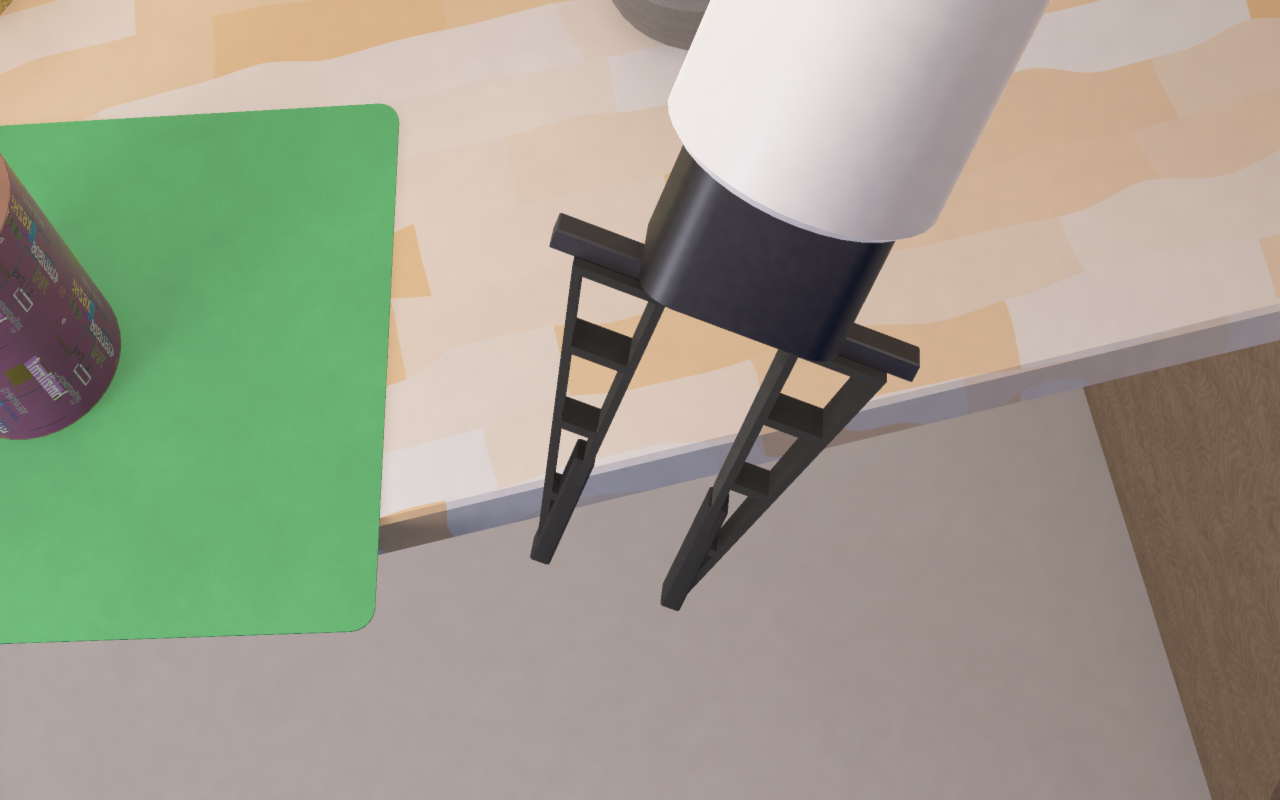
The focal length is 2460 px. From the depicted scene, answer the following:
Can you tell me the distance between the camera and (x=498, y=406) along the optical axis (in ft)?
2.814

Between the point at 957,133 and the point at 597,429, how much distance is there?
137 millimetres

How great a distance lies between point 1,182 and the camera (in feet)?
2.546

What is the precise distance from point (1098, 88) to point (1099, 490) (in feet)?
3.019

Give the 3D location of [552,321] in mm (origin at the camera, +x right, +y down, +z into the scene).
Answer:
(-31, -28, 869)

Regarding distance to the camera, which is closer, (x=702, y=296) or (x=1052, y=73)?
(x=702, y=296)

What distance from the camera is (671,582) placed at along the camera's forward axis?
68.6 centimetres

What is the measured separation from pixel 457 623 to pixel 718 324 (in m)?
1.190

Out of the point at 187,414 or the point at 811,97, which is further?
the point at 187,414

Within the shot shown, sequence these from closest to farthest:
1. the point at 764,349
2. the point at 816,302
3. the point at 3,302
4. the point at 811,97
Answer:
the point at 811,97
the point at 816,302
the point at 3,302
the point at 764,349

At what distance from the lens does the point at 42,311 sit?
81.2 centimetres

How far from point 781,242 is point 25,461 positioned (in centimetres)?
37.1

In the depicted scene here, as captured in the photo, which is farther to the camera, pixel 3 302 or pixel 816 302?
pixel 3 302

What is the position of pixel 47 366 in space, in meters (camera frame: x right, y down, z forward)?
(-0.201, -0.011, 0.833)

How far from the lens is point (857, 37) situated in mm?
560

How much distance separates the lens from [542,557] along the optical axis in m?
0.685

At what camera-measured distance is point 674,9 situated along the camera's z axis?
0.878m

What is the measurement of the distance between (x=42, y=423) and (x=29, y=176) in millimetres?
110

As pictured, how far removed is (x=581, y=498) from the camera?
2.827ft

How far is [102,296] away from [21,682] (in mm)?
1001

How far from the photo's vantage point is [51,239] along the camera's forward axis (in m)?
0.814

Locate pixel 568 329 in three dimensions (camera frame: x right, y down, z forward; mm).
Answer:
(-19, -18, 641)

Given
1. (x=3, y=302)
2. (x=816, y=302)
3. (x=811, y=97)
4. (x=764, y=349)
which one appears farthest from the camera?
(x=764, y=349)
